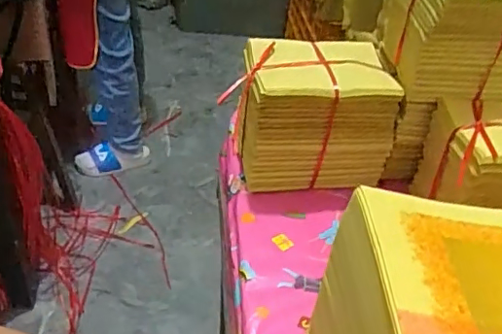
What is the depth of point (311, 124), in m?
0.603
